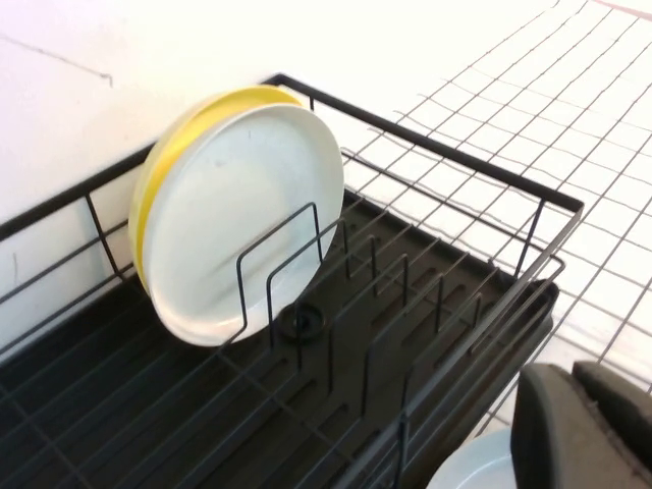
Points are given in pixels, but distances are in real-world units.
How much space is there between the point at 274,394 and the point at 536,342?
0.218 m

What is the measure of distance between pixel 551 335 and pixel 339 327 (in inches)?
7.05

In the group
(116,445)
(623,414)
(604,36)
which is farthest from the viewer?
(604,36)

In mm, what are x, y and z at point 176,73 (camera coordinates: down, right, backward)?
(-142, -121, -499)

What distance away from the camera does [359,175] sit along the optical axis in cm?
70.1

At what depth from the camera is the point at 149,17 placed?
1.501 feet

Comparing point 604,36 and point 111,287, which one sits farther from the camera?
point 604,36

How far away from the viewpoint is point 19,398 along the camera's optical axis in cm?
46.8

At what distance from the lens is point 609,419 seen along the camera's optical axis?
0.095 meters

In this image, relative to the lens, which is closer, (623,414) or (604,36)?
(623,414)

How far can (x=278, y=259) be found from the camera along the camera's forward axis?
531 millimetres

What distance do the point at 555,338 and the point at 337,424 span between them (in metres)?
0.204

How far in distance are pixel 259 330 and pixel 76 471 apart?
16.9 centimetres

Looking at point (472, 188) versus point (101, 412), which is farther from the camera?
point (472, 188)

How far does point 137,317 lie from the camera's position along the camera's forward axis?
53.1cm

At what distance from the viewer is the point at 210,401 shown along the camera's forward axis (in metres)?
0.467

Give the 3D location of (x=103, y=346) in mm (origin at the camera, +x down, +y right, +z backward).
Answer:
(79, -183, -508)

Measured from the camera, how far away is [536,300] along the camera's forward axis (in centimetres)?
53.7

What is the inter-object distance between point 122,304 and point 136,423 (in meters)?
0.124

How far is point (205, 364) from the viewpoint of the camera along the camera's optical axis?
486mm

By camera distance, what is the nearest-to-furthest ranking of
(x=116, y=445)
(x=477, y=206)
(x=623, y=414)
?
(x=623, y=414)
(x=116, y=445)
(x=477, y=206)

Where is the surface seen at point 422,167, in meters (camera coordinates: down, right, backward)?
(-0.095, 0.108, -0.711)

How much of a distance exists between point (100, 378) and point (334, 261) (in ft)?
0.744
